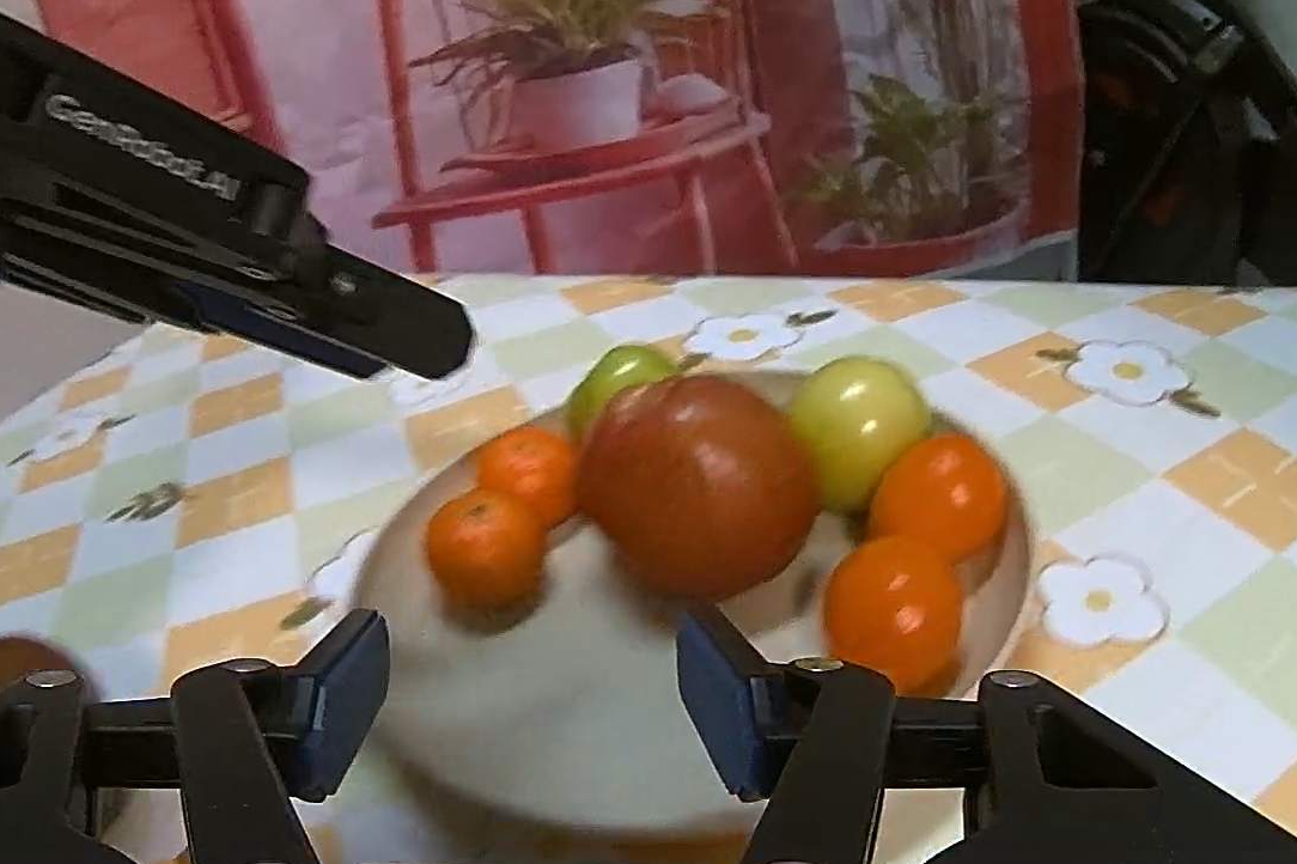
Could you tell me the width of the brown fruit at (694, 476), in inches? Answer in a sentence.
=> The brown fruit at (694, 476) is roughly 2.3 inches across.
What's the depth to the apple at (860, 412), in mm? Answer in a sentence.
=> In camera coordinates, the apple at (860, 412) has a depth of 248 millimetres.
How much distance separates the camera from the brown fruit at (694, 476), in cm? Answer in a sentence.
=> From where the picture was taken, the brown fruit at (694, 476) is about 22.8 centimetres away.
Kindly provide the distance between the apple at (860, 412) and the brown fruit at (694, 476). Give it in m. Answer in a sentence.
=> Taking depth into account, the apple at (860, 412) and the brown fruit at (694, 476) are 0.059 metres apart.
